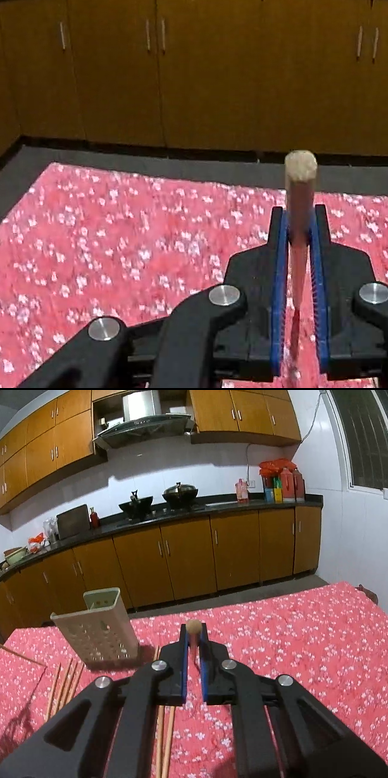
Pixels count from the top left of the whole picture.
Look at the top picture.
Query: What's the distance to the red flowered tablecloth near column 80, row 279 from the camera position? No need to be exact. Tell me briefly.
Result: It's about 1 ft away.
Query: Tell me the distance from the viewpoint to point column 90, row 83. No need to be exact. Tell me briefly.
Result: The camera is 5 ft from point column 90, row 83.
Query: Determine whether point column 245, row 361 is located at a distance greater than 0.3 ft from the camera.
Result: No
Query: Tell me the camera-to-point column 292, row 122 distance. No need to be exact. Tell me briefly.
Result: Depth: 5 ft.
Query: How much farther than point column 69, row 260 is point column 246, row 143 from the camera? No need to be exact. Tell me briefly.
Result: Estimated 4 ft.
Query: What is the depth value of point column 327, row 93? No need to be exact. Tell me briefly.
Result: Around 4 ft.
